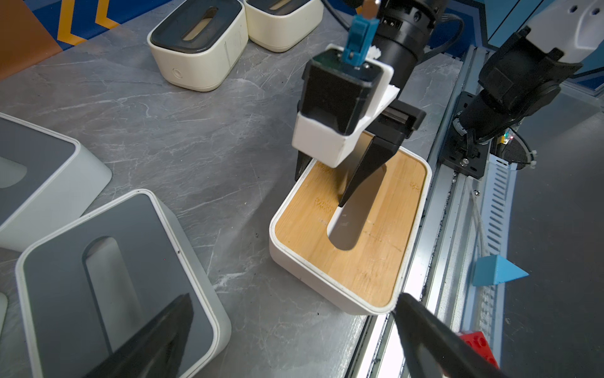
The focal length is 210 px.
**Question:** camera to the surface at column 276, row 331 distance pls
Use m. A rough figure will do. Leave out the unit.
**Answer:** 0.23

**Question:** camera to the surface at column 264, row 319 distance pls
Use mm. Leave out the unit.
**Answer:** 236

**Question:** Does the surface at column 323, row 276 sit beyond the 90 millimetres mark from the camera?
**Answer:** Yes.

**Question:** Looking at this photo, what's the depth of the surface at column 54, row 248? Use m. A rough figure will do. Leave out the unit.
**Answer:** 0.20

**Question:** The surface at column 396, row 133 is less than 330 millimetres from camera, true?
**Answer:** Yes.

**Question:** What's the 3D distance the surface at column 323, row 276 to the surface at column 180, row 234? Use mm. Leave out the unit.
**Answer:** 170

